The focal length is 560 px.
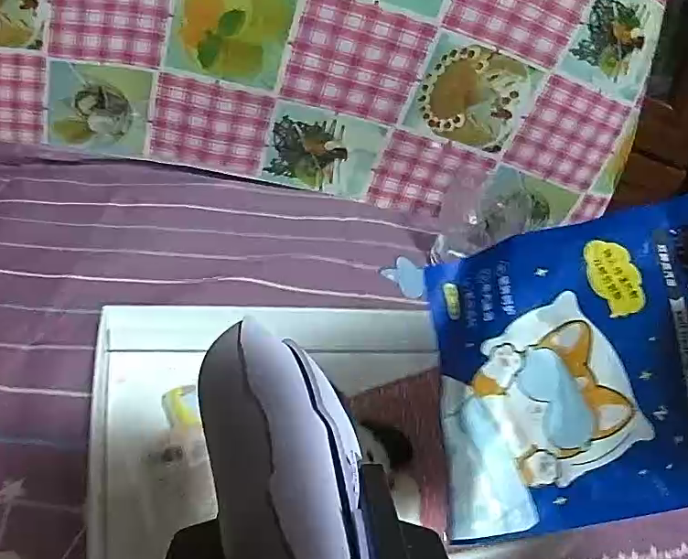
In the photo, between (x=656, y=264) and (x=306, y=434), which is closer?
(x=306, y=434)

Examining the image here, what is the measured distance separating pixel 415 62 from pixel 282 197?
201mm

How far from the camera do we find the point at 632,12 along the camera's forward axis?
18.20 inches

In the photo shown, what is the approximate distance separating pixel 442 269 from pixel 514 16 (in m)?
0.391

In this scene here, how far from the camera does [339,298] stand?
0.470 m

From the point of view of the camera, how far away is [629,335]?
15.8cm

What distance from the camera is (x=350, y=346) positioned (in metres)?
0.408

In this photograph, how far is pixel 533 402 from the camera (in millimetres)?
168

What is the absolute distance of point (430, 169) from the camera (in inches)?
24.10

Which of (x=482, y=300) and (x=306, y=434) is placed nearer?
(x=306, y=434)

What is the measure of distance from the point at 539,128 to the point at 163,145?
0.405 meters

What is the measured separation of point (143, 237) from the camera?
1.579 ft

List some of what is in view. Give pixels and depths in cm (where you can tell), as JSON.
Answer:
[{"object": "purple striped bedsheet", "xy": [36, 263], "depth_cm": 41.8}, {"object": "cartoon dog", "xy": [612, 381], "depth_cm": 15.8}, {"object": "lavender padded eye mask", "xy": [283, 482], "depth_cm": 7.7}, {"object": "white box", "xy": [109, 455]}]

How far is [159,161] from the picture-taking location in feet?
1.923

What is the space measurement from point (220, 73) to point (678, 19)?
54.7cm

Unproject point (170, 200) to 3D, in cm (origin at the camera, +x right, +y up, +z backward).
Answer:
(-17.2, 8.1, -54.1)

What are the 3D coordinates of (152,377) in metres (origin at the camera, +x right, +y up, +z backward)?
(-0.124, -0.062, -0.344)

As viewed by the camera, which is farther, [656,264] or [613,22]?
[613,22]
